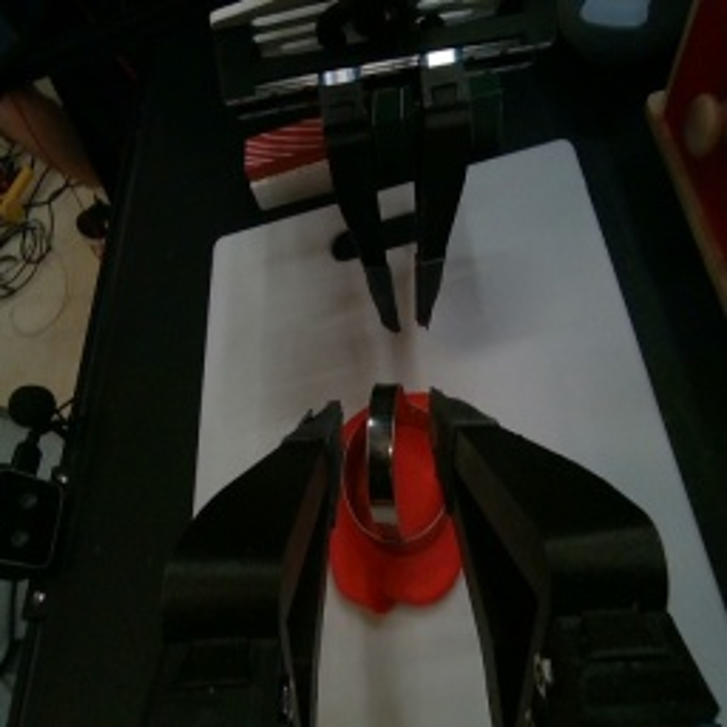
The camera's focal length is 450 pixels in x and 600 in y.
Operator: Which one is closer up, the surface at column 251, row 680 or the surface at column 674, row 506?
Robot: surface at column 251, row 680
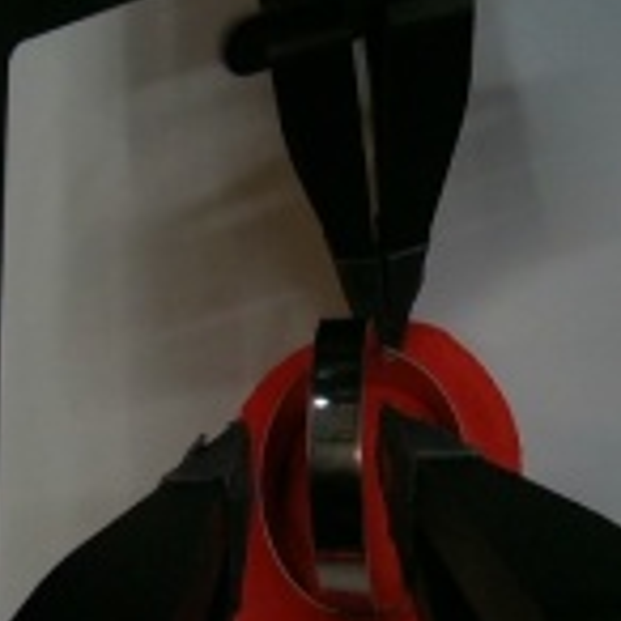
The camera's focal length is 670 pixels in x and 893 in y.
Operator: Which one is closer up, the surface at column 580, row 435 or the surface at column 163, row 142?
Robot: surface at column 580, row 435
